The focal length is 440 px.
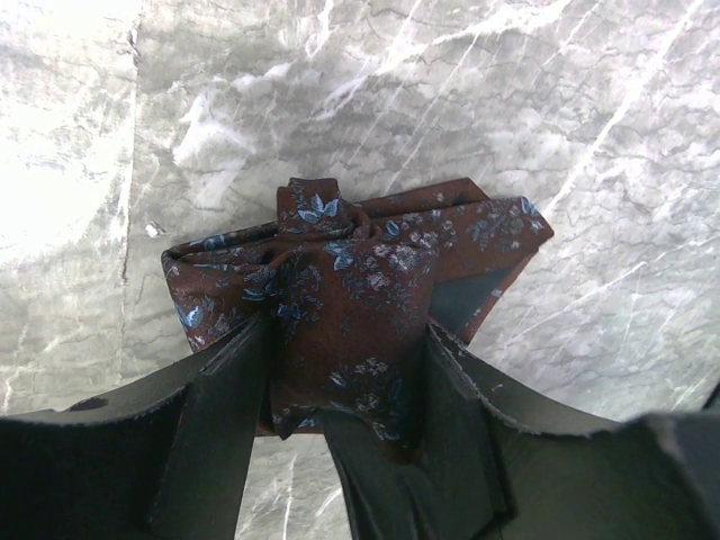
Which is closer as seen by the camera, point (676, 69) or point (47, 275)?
point (47, 275)

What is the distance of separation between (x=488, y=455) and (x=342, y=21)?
0.133m

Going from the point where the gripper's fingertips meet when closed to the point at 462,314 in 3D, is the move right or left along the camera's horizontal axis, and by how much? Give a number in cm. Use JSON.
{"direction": "right", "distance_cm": 4.9}

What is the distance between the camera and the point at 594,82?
0.598 ft

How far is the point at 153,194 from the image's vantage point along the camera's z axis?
0.463 ft

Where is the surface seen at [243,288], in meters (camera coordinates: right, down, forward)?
(-0.035, 0.005, 0.132)

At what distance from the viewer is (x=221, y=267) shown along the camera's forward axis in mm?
138

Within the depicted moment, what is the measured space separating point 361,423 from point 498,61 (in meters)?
0.139

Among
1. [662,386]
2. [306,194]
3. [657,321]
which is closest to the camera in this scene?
[306,194]

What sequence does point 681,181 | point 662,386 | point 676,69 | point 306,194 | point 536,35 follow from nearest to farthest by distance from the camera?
point 306,194
point 536,35
point 676,69
point 681,181
point 662,386

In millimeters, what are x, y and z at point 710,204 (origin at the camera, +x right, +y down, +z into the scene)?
(195, -38, 242)

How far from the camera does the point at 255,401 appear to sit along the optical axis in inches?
5.22

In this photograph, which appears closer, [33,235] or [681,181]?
[33,235]

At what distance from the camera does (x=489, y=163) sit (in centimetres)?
18.1

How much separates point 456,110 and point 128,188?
11.8 cm

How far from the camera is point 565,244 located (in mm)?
215

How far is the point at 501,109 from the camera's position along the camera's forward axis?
0.172m

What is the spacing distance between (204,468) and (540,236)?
15.2cm

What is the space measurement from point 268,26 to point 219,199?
0.184 ft

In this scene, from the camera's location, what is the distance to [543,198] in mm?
198

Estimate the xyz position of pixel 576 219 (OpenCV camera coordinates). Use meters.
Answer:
(0.105, -0.026, 0.211)

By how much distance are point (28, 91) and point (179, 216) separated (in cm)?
5.1

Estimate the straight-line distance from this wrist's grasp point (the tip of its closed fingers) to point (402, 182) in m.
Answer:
0.061

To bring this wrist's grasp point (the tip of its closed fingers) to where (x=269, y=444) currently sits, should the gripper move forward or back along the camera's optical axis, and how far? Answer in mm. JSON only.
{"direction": "forward", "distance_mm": 52}

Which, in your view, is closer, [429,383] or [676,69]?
[429,383]

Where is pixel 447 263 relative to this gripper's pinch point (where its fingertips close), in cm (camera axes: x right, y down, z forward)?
(4.0, -2.1, 2.0)

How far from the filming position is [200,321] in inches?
5.36
